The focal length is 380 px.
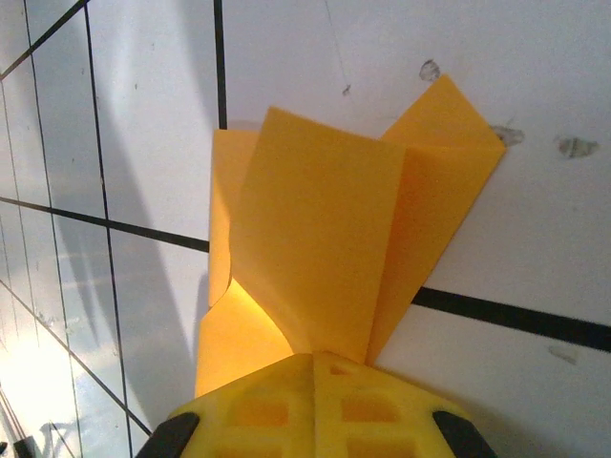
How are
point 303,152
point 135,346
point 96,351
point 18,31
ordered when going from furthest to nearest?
point 18,31 > point 96,351 > point 135,346 > point 303,152

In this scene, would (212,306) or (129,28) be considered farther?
(129,28)

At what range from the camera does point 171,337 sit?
150mm

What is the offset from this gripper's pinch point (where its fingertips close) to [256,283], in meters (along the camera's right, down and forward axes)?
(-0.015, -0.021, 0.008)

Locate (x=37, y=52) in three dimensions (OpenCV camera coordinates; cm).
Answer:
(-16.0, -10.8, 22.4)

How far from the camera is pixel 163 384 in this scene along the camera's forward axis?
16.2 cm

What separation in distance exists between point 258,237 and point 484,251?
5.3cm

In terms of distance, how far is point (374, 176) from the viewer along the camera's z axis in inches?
2.87

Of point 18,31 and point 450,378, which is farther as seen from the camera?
point 18,31

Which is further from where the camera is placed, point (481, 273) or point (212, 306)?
point (212, 306)

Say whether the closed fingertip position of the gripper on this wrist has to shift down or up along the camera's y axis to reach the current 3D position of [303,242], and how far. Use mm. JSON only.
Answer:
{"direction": "up", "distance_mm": 32}

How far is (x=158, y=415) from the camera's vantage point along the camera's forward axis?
0.557 feet

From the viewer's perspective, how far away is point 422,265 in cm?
7.1

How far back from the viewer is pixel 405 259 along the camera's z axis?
73 mm

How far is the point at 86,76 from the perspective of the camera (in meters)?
0.18

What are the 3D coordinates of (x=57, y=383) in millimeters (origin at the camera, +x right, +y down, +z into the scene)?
(-201, 122, 303)

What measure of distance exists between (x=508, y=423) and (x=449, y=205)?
39mm

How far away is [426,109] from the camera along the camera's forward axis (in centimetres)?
6.7

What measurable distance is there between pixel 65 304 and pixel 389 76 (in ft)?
0.88

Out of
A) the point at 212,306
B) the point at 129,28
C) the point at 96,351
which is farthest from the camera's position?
the point at 96,351

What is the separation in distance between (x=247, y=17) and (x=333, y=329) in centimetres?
8.1

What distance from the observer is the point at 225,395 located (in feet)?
0.23

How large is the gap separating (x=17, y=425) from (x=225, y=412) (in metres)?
0.62

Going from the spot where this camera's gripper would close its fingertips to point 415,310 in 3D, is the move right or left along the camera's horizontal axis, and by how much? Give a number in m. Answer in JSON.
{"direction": "right", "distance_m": 0.020}

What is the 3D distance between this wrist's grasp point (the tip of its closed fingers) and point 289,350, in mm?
9

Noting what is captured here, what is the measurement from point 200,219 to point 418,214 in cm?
7.7

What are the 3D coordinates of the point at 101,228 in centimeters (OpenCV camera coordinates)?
(-10.2, -0.2, 18.7)
